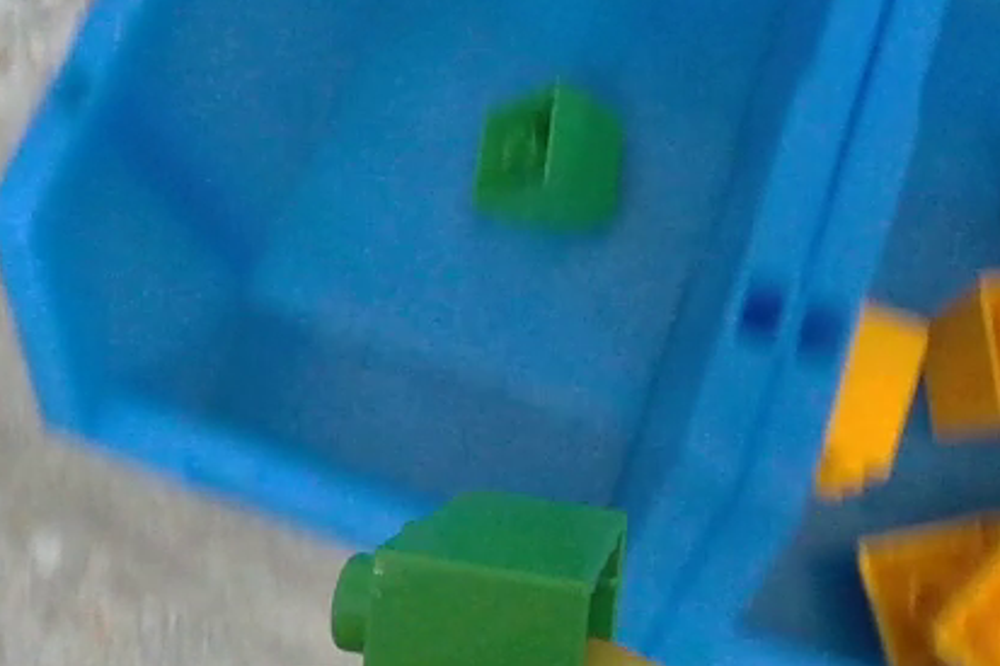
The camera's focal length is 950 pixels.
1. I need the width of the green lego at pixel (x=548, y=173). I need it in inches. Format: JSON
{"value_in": 1.6}
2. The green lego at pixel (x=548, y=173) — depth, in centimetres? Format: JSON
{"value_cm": 26.3}
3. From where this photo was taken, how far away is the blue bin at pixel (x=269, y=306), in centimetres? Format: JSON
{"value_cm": 29.1}
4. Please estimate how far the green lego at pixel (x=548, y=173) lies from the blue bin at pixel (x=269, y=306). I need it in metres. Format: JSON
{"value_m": 0.094}
